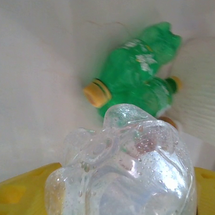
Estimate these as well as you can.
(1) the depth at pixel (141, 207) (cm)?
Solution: About 6.3 cm from the camera.
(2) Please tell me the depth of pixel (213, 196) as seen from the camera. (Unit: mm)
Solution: That's 60 mm.
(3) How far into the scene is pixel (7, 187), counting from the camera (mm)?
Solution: Approximately 73 mm.
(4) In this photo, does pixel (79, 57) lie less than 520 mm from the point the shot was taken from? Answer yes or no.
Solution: Yes
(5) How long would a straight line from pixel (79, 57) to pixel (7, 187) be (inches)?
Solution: Looks like 7.4 in.
